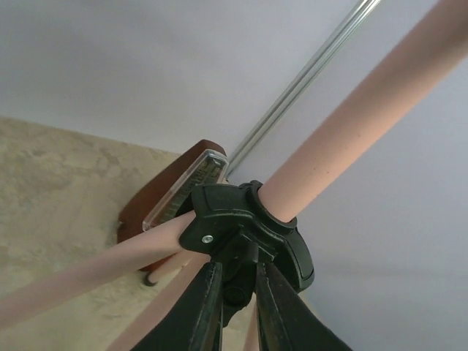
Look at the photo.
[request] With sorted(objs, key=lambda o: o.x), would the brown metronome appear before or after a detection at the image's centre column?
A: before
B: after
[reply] A: before
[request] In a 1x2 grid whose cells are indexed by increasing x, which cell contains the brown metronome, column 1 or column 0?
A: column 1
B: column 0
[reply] B: column 0
